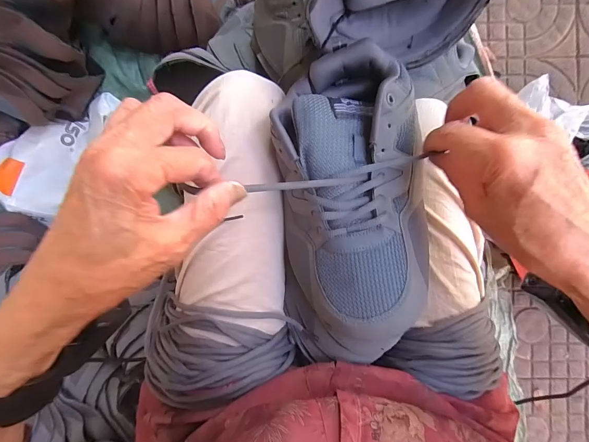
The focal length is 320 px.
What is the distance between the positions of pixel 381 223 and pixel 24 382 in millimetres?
246

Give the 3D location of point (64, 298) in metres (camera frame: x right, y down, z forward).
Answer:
(-0.114, 0.038, 0.155)

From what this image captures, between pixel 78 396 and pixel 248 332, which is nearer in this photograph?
pixel 248 332

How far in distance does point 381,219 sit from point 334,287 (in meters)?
0.07

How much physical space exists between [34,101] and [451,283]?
2.473 ft

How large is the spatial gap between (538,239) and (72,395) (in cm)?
74.1

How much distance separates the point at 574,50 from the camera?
2.424 ft

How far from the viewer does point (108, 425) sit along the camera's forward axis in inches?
22.61

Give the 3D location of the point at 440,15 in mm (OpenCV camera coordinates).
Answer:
(139, -196, 311)

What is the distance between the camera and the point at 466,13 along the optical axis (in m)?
0.30

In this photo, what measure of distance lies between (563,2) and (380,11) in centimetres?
72.2

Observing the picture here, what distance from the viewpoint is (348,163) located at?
25.4 cm

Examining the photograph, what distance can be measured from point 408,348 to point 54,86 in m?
0.72

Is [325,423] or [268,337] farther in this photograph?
[268,337]

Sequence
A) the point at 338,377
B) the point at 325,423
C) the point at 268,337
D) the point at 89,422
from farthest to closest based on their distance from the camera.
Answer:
the point at 89,422, the point at 268,337, the point at 338,377, the point at 325,423

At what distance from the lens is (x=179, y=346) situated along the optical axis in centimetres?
31.2

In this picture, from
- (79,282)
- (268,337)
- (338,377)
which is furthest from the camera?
(268,337)

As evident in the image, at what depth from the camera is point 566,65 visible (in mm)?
739

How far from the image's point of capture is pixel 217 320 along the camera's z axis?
29.1cm

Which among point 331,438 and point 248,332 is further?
point 248,332

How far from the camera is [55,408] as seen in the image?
1.904 feet

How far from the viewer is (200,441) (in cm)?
27.0

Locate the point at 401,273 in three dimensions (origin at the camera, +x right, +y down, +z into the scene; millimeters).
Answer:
(83, 41, 253)
